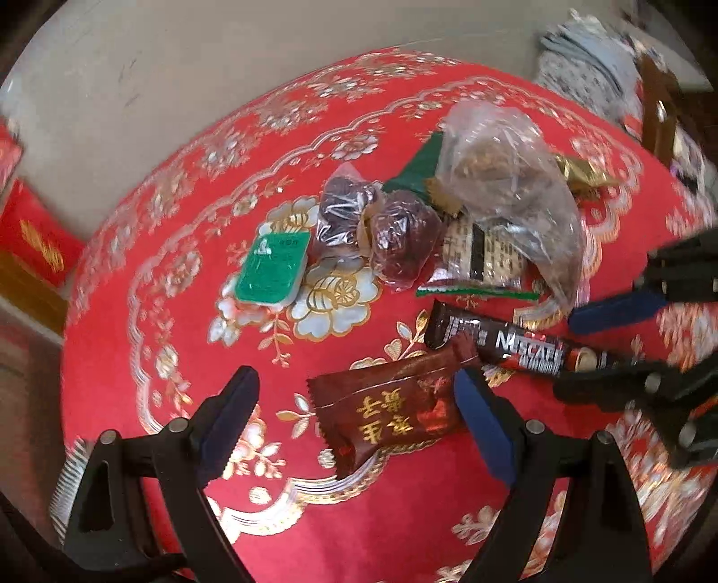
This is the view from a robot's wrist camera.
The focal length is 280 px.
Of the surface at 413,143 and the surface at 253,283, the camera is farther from the surface at 413,143.
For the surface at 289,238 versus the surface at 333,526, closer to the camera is the surface at 333,526.
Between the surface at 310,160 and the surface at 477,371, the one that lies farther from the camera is the surface at 310,160.
